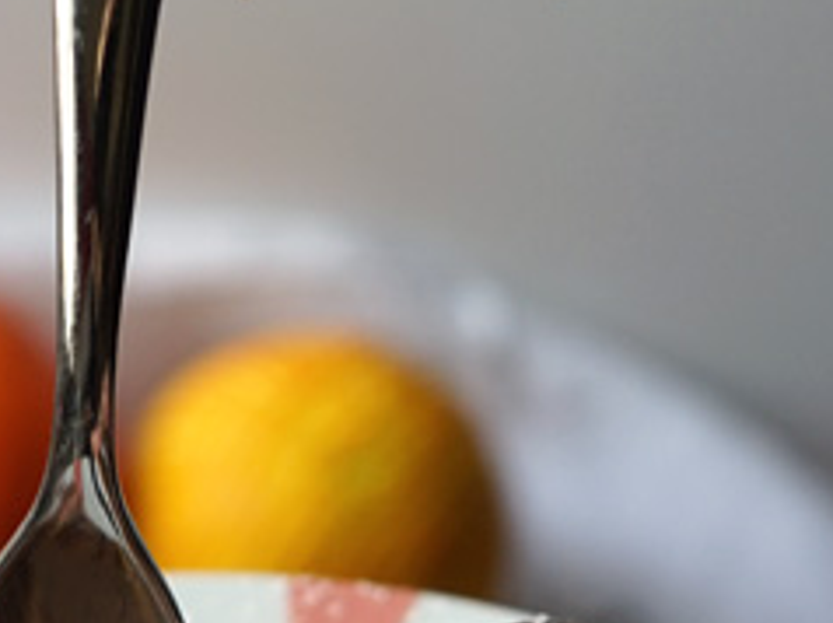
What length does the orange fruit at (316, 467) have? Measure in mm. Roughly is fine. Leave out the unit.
53
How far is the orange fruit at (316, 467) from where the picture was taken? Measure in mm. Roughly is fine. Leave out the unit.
616
